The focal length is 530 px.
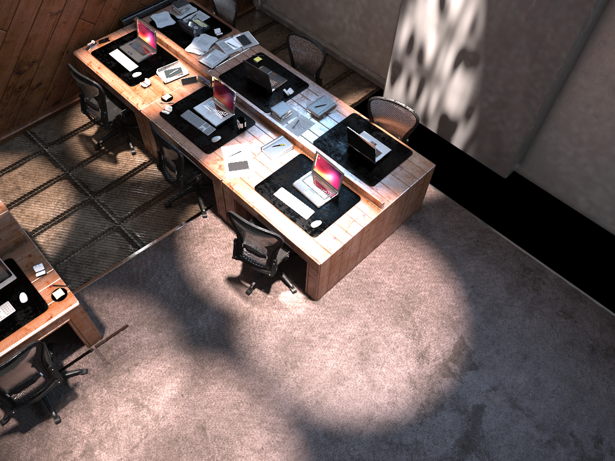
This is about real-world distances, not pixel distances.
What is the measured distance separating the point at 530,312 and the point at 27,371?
4625 mm

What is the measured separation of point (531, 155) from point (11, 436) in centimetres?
602

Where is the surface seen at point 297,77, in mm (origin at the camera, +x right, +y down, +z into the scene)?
(-116, -1785, 6221)

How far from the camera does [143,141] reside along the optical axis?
6558 mm

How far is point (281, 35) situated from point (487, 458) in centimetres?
616

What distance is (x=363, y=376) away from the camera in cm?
497

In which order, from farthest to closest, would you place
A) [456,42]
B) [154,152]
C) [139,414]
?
1. [154,152]
2. [456,42]
3. [139,414]

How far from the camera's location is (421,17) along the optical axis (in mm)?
5777

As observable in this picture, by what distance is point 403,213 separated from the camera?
5759 millimetres

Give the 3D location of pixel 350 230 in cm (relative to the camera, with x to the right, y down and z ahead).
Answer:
(40, 0, 502)

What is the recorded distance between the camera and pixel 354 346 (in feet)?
16.9

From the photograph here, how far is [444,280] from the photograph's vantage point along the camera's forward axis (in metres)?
5.58

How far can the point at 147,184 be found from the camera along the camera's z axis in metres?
6.19

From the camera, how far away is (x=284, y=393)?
486 cm

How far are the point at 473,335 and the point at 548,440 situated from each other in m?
1.10

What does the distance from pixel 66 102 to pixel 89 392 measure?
152 inches

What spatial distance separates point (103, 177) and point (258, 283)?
7.61 ft

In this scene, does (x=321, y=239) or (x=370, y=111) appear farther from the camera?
(x=370, y=111)

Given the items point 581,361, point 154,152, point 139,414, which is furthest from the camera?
point 154,152

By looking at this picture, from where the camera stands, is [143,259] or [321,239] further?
[143,259]

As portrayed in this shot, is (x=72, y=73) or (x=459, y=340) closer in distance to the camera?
(x=459, y=340)

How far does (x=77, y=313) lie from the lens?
4564mm

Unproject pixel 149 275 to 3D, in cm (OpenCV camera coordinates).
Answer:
(-163, 47, 550)
